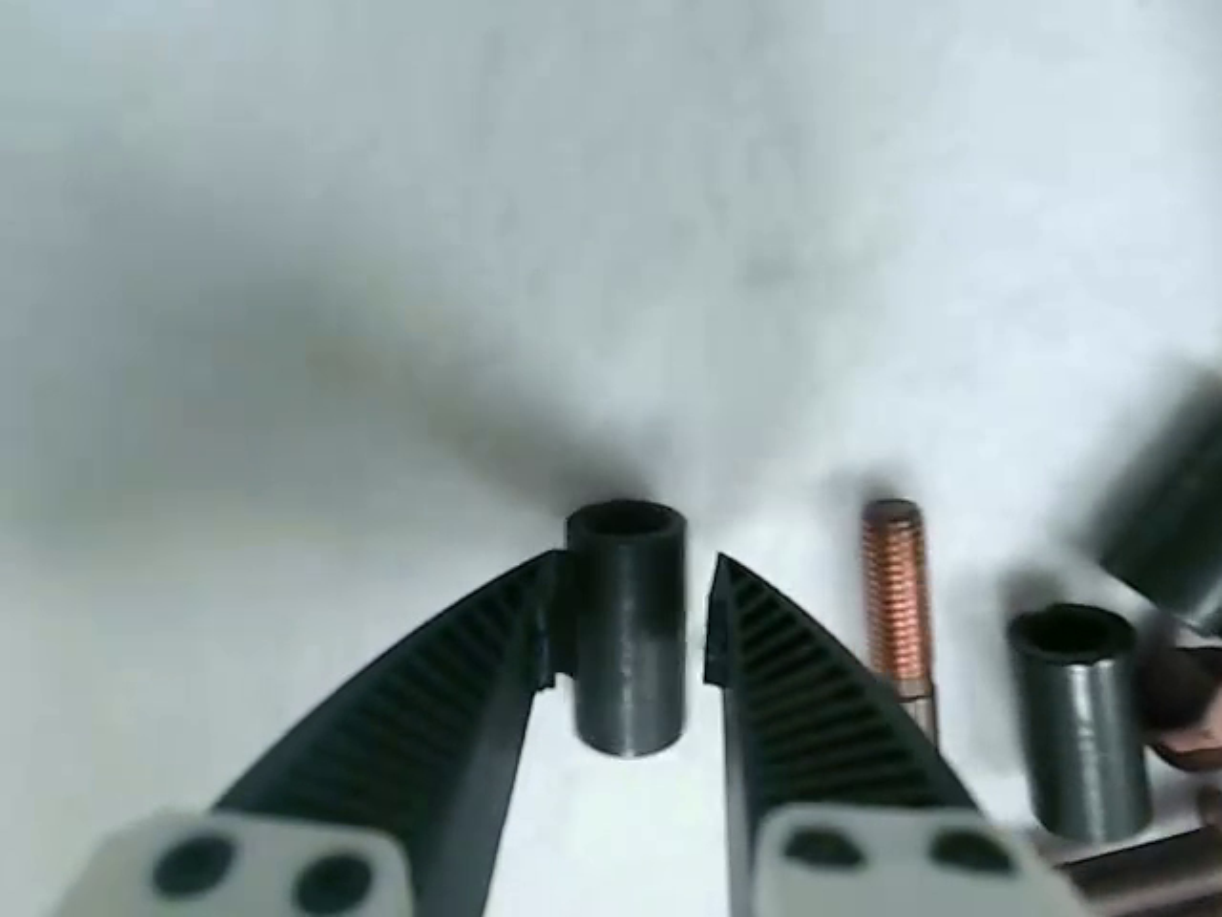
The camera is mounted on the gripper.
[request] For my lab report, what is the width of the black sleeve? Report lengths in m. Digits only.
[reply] 0.016
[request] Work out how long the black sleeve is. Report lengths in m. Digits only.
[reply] 0.039
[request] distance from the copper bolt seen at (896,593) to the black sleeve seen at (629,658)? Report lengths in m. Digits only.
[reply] 0.044
